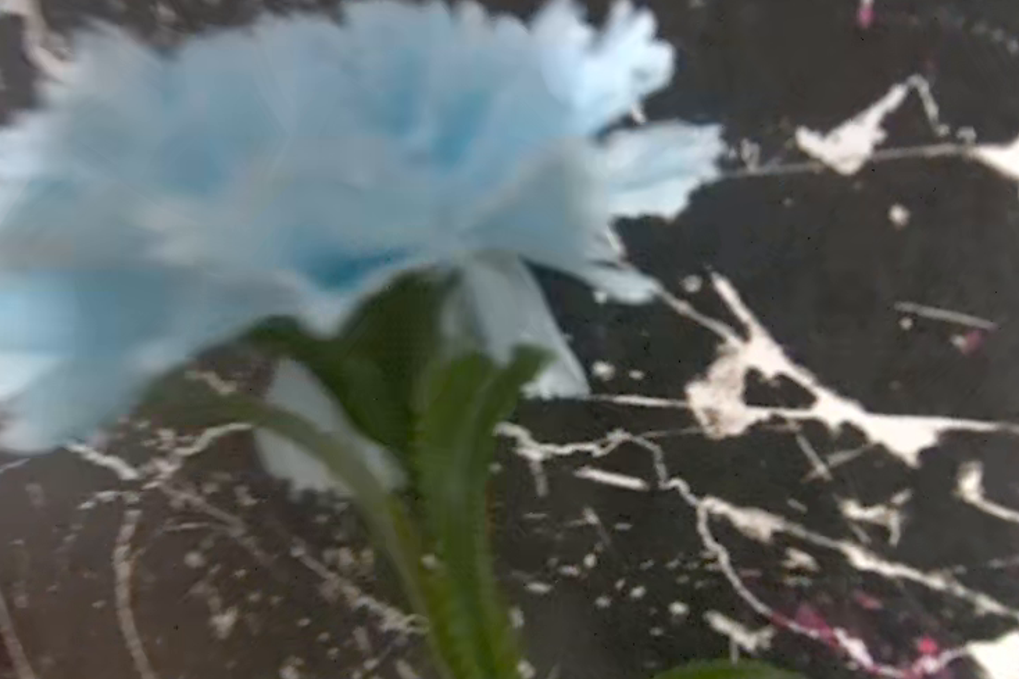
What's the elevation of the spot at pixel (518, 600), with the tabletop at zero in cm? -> 0.0cm
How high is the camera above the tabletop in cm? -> 10.8cm
